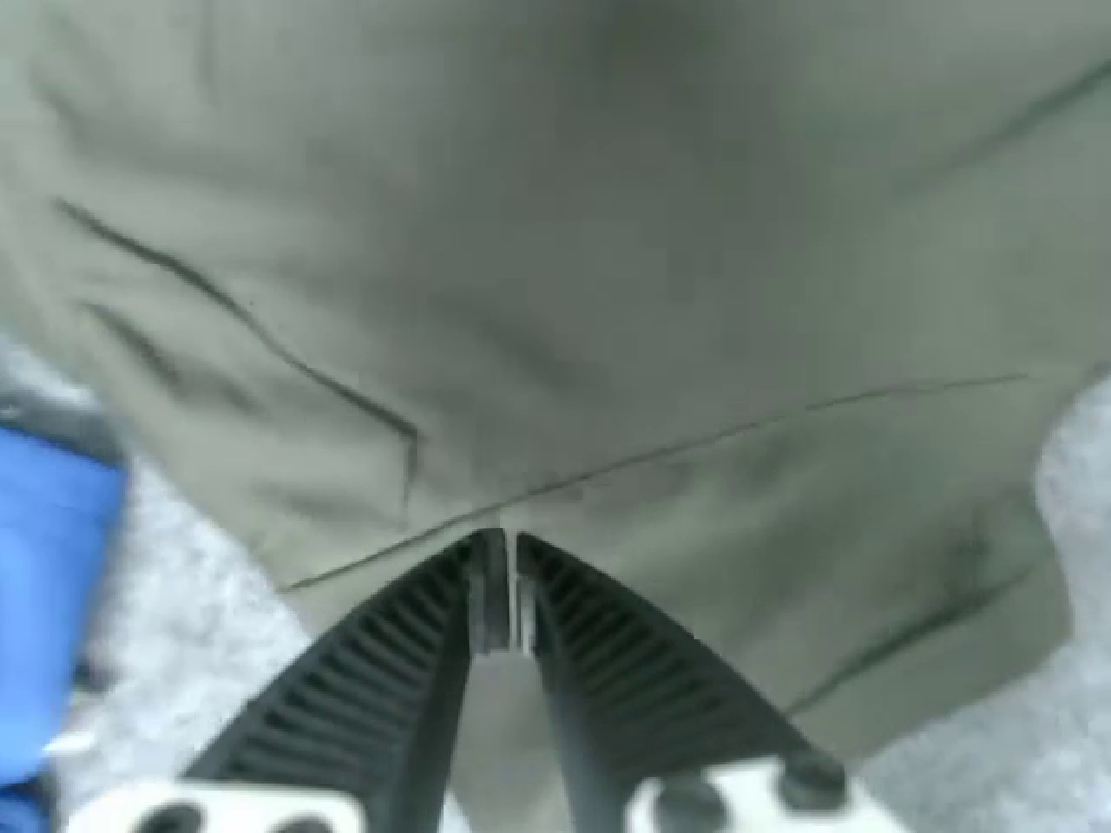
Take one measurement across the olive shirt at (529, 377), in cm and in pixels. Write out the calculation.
Physical span ≈ 18.9 cm
Edge pixels: (80, 377), (1091, 377)
Span in the image = 1091 - 80 = 1011 px
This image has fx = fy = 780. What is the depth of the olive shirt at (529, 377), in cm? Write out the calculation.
Depth = focal length * physical span / span in the image = 780 * 18.9 / 1011 = 14.6 cm
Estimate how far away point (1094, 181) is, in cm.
13.4
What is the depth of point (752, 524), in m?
0.153
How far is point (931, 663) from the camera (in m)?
0.158
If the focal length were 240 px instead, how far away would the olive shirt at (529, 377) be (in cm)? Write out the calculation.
Depth = focal length * physical span / span in the image = 240 * 18.9 / 1011 = 4.5 cm
